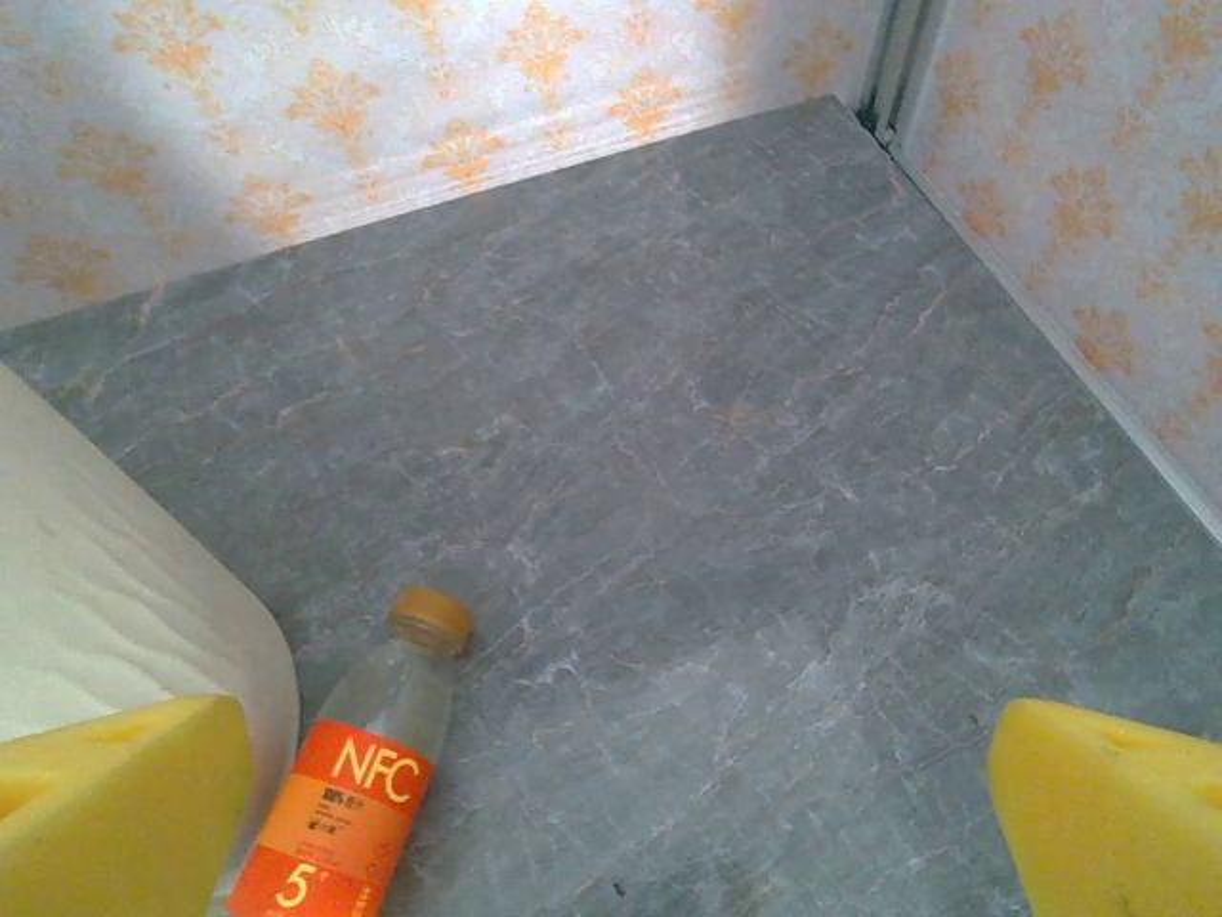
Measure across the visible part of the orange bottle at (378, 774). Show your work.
True size ≈ 5.7 cm
Edge pixels: (306, 739), (425, 797)
Apparent size = sqrt((425 - 306)^2 + (797 - 739)^2) = 132 px
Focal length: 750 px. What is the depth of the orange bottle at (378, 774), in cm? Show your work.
Distance from the camera = focal length * true size / apparent size = 750 * 5.7 / 132 = 32.4 cm
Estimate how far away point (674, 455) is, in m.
0.44
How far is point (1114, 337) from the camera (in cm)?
49.3
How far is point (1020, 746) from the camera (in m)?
0.09
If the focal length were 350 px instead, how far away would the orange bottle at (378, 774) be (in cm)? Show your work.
Distance from the camera = focal length * true size / apparent size = 350 * 5.7 / 132 = 15.1 cm
